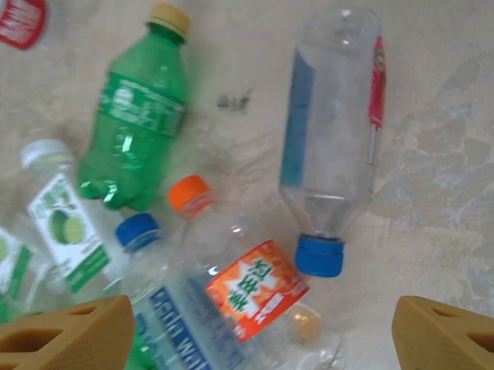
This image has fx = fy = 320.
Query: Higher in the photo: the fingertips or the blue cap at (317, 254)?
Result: In the photo, the blue cap at (317, 254) appears higher than the fingertips.
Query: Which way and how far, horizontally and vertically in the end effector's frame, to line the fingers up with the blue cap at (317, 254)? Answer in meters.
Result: Aligning the claw with the blue cap at (317, 254) in the gripper's own frame takes 0.033 m right and 0.048 m down.
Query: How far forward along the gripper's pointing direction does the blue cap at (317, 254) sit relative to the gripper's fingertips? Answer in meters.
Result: Along the tool axis, the blue cap at (317, 254) sits beyond the tool tip by 0.090 m.
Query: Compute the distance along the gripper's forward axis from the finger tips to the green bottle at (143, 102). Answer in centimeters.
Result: The approach depth from the fingertips to the green bottle at (143, 102) is about 16.5 cm.
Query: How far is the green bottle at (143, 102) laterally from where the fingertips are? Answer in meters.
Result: Taken left-right from the claw, the green bottle at (143, 102) is located 0.086 m left.
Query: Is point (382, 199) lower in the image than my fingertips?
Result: No.
